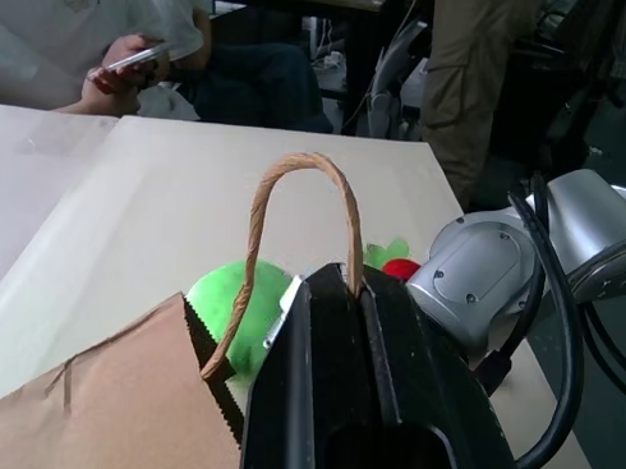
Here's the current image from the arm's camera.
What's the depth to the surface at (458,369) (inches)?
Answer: Roughly 3 in.
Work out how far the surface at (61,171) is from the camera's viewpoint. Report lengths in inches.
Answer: Roughly 19 in.
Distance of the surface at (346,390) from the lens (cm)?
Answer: Roughly 6 cm.
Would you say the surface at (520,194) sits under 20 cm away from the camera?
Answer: Nope.
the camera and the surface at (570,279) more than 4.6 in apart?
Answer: Yep.
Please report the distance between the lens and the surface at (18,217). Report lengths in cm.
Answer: Roughly 42 cm.
